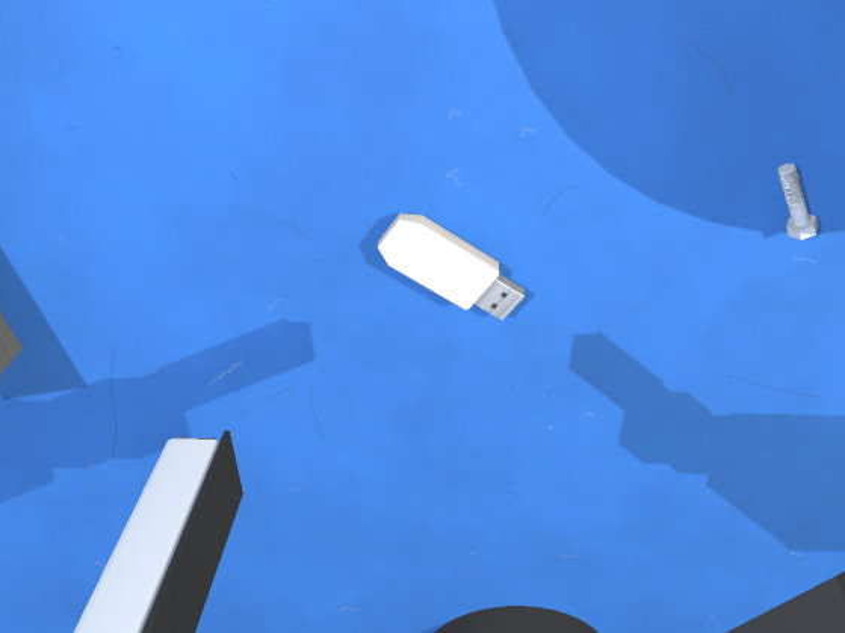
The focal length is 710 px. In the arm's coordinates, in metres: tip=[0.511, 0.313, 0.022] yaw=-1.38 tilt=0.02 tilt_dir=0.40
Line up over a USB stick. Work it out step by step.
USB stick: pixel (448, 265)
Going straight down, the gripper lands at: (533, 170)
Gap right in the image ≈ -0.024 m
Gap up in the image ≈ -0.030 m
Image right, in the arm's axes = (cos(yaw), sin(yaw)) = (cos(-1.38), sin(-1.38)) = (0.190, -0.982)
Image up, in the arm's axes = (-sin(yaw), cos(yaw)) = (0.982, 0.190)
Move = gap right * image right + gap up * image up = -0.024 * (0.190, -0.982) + (-0.030) * (0.982, 0.190) = (-0.034, 0.018) m
Target = tip + move = (0.511, 0.313) + (-0.034, 0.018) = (0.477, 0.331) m
Length of the move = sqrt((-0.034)^2 + 0.018^2) = 0.038 m
Already lined up (within 0.02 m)? 0.038 >= 0.02, so no
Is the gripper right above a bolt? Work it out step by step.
Bolt: pixel (797, 204)
Going straight down, the gripper lands at: (533, 170)
Gap right in the image ≈ 0.077 m
Gap up in the image ≈ -0.006 m
Image right, in the arm's axes = (cos(yaw), sin(yaw)) = (cos(-1.38), sin(-1.38)) = (0.190, -0.982)
Image up, in the arm's axes = (-sin(yaw), cos(yaw)) = (0.982, 0.190)
Move = gap right * image right + gap up * image up = 0.077 * (0.190, -0.982) + (-0.006) * (0.982, 0.190) = (0.009, -0.077) m
Target = tip + move = (0.511, 0.313) + (0.009, -0.077) = (0.520, 0.236) m
Length of the move = sqrt(0.009^2 + (-0.077)^2) = 0.078 m
Lined up (within 0.02 m)? 0.078 >= 0.02, so no
